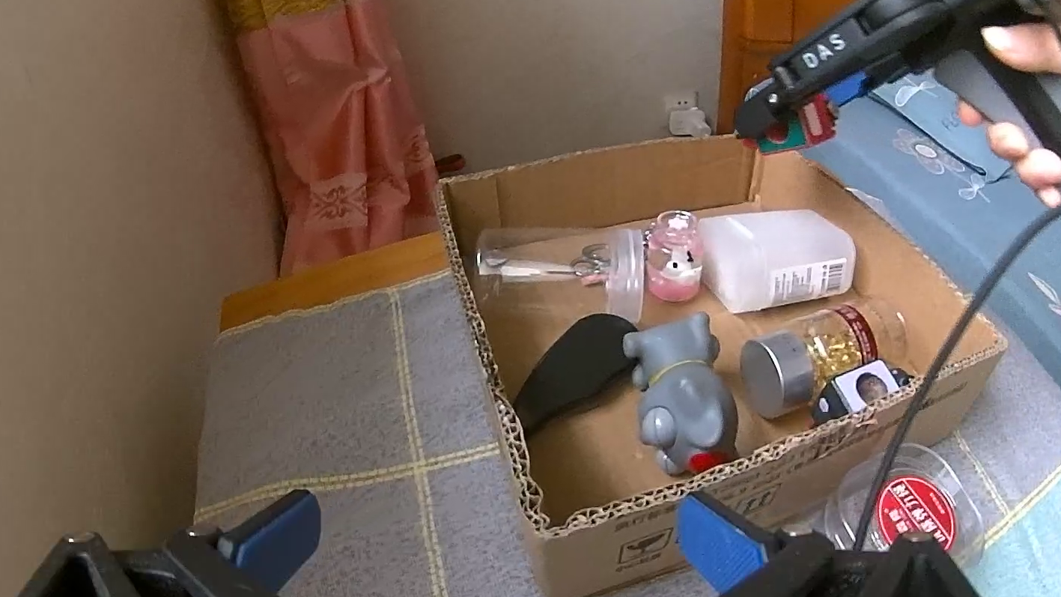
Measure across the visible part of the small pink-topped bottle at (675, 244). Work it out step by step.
Physical size ≈ 5.3 cm
Opposite edges: (672, 301), (677, 210)
Size in pixels = √((677 − 672)² + (301 − 210)²) = 91 px
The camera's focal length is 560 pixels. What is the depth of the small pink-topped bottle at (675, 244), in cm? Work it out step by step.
Distance from the camera = focal length × physical size / size in pixels = 560 × 5.3 / 91 = 32.6 cm
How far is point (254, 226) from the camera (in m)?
0.695
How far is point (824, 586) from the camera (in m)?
0.081
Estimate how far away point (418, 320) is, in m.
0.355
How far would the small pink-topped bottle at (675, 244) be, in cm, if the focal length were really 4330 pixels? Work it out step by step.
Distance from the camera = focal length × physical size / size in pixels = 4330 × 5.3 / 91 = 252.2 cm
